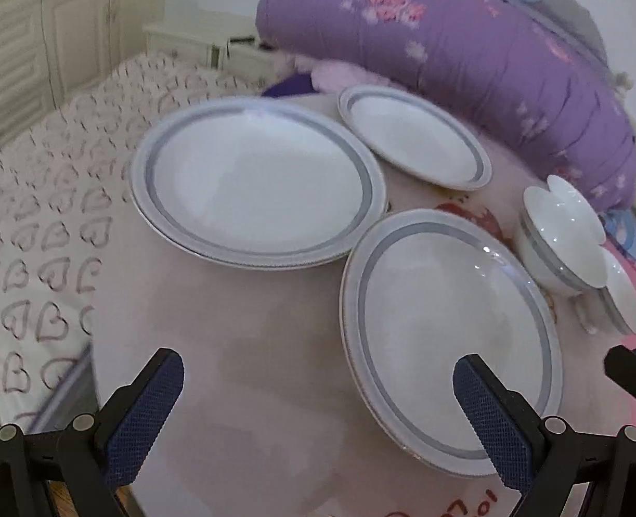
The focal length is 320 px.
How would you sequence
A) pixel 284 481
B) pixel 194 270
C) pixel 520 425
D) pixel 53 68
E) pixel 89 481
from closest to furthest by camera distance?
pixel 89 481 → pixel 520 425 → pixel 284 481 → pixel 194 270 → pixel 53 68

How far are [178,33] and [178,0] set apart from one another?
26.88 inches

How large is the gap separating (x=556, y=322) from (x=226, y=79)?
1.447 m

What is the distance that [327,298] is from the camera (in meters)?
0.237

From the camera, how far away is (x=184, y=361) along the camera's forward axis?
0.184 meters

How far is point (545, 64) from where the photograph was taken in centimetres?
38.5

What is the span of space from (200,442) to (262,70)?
1.438 metres

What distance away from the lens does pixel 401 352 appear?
0.218 m

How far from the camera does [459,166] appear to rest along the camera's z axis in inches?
15.63

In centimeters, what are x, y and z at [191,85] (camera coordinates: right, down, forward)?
(-53.1, -73.3, 121.2)

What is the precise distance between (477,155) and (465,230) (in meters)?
0.197

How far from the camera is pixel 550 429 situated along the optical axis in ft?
0.208

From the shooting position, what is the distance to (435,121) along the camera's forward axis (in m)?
0.444

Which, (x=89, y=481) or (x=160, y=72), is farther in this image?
(x=160, y=72)

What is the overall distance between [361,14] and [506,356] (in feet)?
1.613

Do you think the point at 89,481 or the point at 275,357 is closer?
the point at 89,481

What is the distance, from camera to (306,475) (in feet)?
0.536

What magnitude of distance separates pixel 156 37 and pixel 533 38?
1.760 m

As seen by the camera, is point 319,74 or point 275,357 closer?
point 275,357

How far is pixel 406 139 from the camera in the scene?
400 mm

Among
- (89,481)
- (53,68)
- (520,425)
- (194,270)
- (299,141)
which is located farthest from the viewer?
(53,68)

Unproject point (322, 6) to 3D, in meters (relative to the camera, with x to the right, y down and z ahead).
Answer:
(0.009, -0.392, 0.416)

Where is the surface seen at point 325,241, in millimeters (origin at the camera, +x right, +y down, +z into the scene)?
(6, -13, 264)
